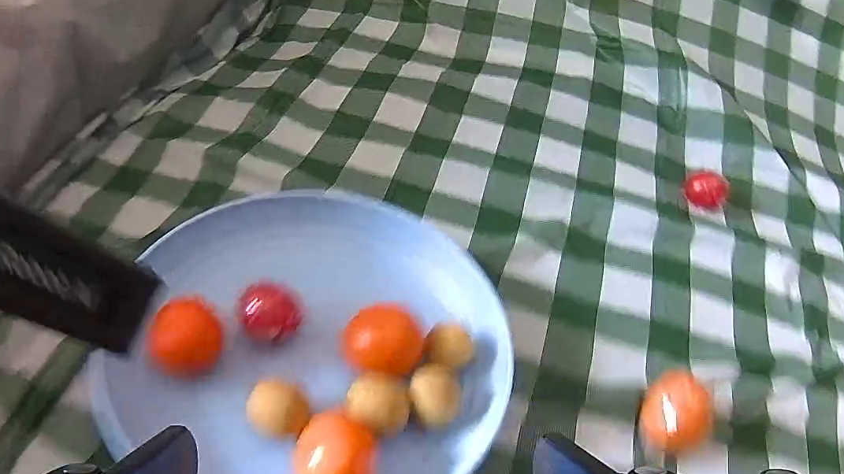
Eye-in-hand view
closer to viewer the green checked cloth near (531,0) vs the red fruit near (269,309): The red fruit
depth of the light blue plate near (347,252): 32.7 centimeters
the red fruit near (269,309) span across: 3.1 centimeters
